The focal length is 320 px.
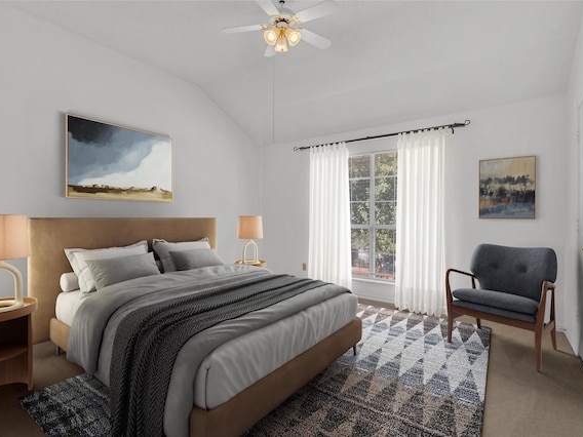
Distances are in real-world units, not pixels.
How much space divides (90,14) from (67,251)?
7.54ft

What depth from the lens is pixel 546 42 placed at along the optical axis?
10.2 feet

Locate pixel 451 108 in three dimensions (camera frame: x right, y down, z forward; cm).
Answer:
(196, -136, 402)

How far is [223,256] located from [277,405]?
131 inches

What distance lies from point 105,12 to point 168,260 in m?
2.53

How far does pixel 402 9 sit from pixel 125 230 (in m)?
3.62

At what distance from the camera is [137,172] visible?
3.85m

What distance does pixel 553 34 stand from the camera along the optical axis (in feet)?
9.91

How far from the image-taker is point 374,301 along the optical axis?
15.7 feet

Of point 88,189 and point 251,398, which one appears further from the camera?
point 88,189

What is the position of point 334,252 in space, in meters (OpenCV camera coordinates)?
(0.65, 0.53, 4.96)

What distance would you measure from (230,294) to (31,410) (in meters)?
1.42

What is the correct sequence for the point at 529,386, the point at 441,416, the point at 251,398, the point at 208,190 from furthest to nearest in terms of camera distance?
the point at 208,190 → the point at 529,386 → the point at 441,416 → the point at 251,398

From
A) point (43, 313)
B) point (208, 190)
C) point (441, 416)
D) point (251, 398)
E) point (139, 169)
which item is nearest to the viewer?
point (251, 398)

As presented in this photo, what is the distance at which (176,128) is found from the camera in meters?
4.34

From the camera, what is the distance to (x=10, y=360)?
2.22 m

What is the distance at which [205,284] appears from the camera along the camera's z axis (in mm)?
2755

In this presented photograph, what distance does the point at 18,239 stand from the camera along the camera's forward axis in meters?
2.23

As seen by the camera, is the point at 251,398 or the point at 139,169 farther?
the point at 139,169

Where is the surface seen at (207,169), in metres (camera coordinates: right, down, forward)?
(-1.26, -0.73, 4.83)

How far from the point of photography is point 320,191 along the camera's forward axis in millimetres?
5104

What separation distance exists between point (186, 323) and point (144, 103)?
3.16 metres

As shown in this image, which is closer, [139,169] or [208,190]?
[139,169]
